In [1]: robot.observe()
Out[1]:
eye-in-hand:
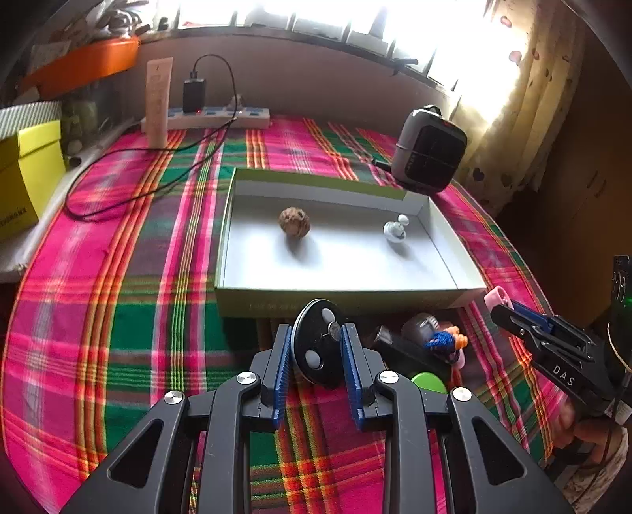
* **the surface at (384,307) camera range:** 18.0 centimetres
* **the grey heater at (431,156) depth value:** 32.5 centimetres
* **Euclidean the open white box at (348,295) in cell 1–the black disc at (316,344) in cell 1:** 5.3 centimetres
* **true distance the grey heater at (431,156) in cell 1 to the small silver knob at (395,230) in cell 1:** 18.8 centimetres
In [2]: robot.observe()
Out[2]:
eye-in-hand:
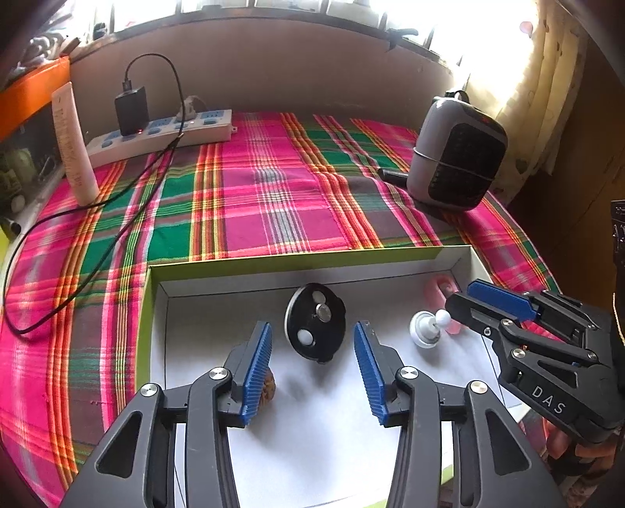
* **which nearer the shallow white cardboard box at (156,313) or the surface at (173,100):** the shallow white cardboard box at (156,313)
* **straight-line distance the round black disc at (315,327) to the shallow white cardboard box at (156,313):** 9.4 centimetres
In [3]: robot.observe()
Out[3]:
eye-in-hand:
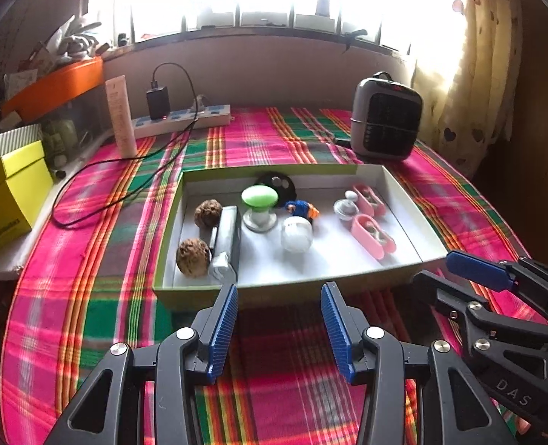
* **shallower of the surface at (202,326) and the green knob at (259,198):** the surface at (202,326)
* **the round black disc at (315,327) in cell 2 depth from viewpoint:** 12.7 centimetres
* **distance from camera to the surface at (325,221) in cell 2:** 21.0 centimetres
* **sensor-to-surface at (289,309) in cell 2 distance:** 12.6 centimetres
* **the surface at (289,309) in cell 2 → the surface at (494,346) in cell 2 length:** 11.7 centimetres
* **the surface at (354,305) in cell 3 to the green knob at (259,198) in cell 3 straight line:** 12.4 centimetres
